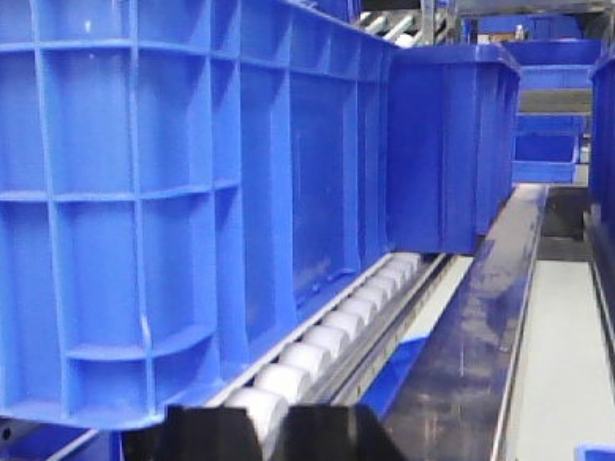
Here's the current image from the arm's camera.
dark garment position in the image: not found
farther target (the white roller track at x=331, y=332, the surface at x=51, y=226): the white roller track at x=331, y=332
